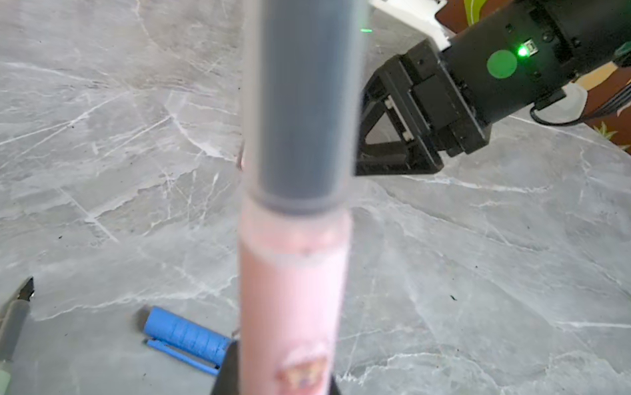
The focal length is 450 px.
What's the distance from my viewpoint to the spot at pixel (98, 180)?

0.281 metres

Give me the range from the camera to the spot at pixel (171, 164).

0.312 metres

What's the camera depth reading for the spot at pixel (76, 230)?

0.257 metres

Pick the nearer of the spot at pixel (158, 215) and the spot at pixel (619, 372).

the spot at pixel (158, 215)

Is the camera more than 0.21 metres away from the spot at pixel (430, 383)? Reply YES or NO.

YES

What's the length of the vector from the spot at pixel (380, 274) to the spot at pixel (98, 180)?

0.198 metres

